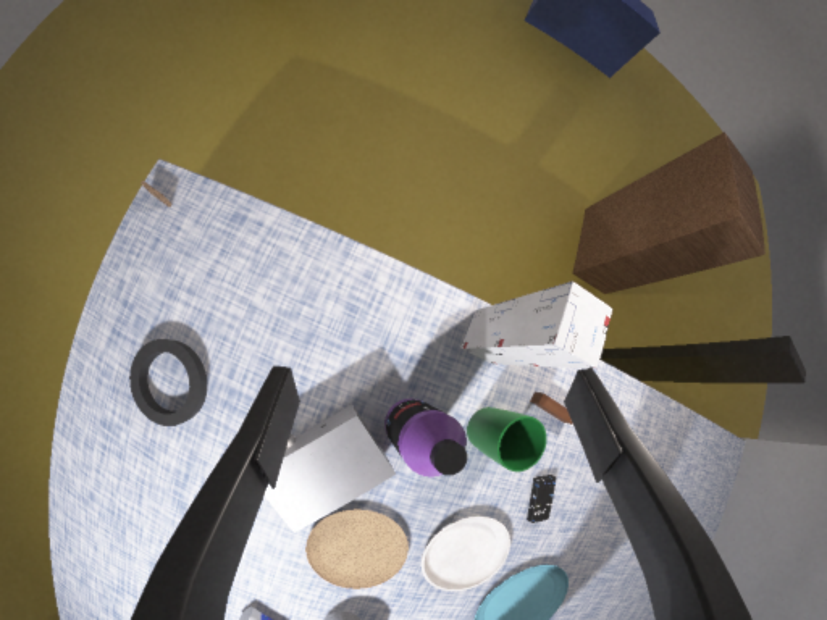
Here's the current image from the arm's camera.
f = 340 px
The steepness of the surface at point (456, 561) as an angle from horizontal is 0 degrees.
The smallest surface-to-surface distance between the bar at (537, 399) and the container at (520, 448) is 0.05 m.
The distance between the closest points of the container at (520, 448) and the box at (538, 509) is 0.09 m.
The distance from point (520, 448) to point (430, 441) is 0.17 m.
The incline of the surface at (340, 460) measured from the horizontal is 0 degrees.
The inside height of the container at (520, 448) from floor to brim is 0.09 m.
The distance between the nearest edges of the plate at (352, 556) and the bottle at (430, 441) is 0.09 m.
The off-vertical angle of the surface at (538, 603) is 89 degrees.
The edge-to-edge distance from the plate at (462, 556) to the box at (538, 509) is 0.04 m.
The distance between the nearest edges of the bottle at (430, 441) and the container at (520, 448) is 0.04 m.
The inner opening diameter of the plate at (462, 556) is 0.13 m.
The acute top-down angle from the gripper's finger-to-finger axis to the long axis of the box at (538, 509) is 87 degrees.
